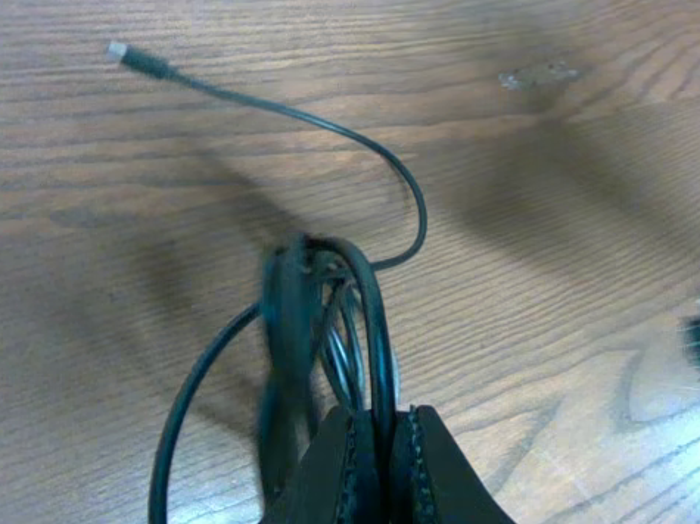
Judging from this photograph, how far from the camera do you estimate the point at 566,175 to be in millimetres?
355

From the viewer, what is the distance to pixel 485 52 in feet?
1.200

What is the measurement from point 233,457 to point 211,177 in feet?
0.487

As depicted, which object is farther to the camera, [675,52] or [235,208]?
[675,52]

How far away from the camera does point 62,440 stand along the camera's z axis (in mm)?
219

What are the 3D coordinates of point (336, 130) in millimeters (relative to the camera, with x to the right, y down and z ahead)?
(-8, -84, 305)

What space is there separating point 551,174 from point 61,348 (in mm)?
328

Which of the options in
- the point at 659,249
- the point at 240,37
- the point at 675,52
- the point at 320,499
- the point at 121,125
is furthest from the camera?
the point at 675,52

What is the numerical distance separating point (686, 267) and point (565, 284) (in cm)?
12.9

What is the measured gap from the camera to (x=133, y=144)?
265 millimetres

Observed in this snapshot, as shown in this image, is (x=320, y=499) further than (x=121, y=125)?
No

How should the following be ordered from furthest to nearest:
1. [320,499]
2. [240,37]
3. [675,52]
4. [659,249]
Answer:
1. [675,52]
2. [659,249]
3. [240,37]
4. [320,499]

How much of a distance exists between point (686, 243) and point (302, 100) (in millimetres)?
327

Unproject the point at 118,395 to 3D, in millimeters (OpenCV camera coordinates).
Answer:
(-108, 62, 230)

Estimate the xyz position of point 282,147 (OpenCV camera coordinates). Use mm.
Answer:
(-40, -68, 291)

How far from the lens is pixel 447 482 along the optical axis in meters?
0.064

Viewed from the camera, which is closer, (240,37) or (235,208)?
(235,208)

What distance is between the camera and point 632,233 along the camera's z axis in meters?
0.359

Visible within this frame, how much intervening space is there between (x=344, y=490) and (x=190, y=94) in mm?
268

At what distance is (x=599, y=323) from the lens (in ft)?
1.067

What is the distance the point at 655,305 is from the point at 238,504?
0.318 metres

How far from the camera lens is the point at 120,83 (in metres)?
0.273

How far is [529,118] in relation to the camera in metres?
0.360
